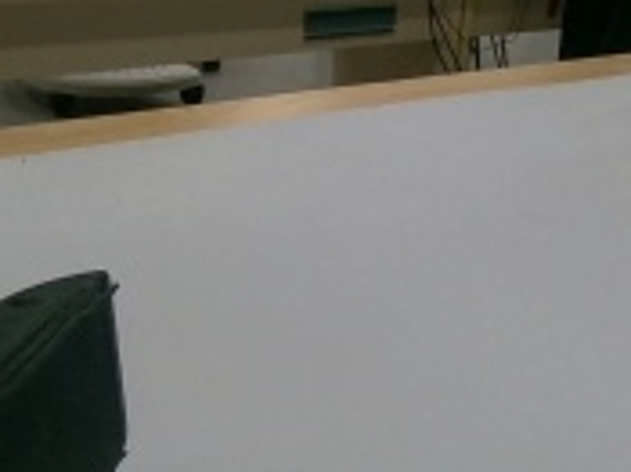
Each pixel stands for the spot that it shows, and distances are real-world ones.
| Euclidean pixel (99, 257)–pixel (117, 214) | 0.039 m. |
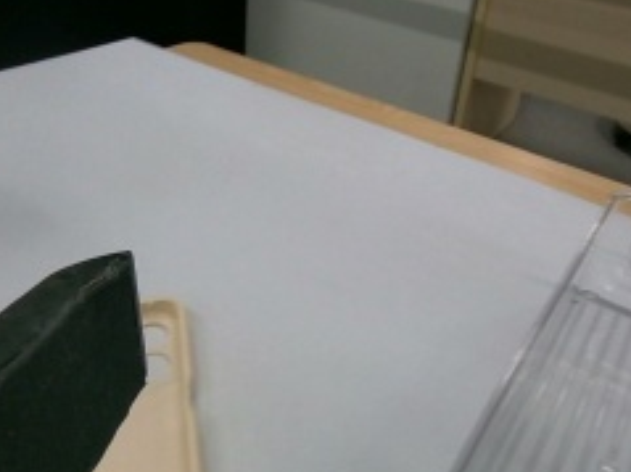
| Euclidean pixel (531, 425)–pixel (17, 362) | 0.254 m. |
